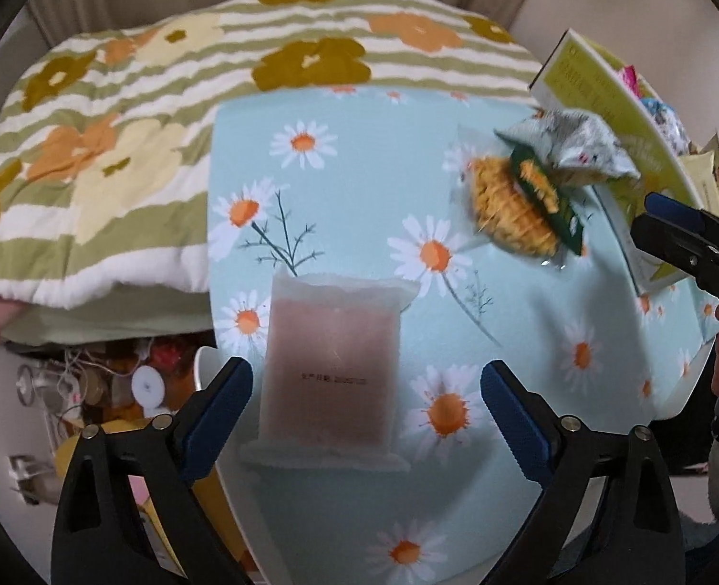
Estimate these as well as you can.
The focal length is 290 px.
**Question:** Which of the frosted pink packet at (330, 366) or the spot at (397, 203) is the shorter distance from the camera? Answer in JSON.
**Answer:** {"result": "frosted pink packet at (330, 366)"}

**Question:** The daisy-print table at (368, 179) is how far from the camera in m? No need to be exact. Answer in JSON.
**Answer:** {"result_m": 0.20}

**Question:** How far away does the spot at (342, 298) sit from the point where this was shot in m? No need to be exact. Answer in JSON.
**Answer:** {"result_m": 0.15}

